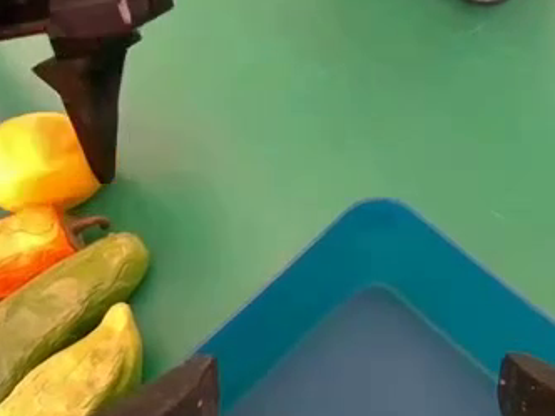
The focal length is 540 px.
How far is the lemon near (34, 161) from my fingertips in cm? 25.9
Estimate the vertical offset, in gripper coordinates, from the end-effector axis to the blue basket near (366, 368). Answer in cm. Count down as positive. 8.2
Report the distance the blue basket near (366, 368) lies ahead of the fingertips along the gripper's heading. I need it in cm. 14.7
